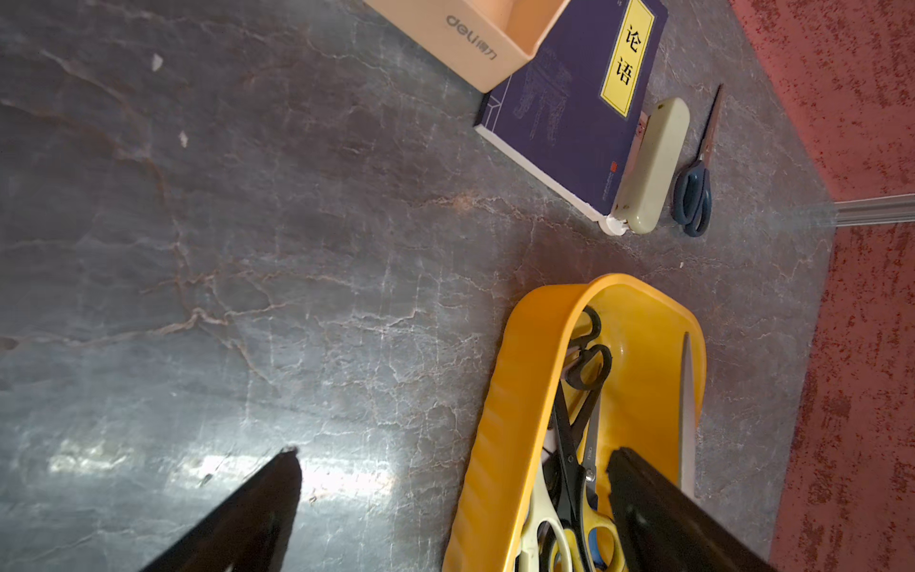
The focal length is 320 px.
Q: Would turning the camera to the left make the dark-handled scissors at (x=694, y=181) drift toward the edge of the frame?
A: yes
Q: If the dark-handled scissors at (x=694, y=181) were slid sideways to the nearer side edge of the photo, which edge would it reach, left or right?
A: right
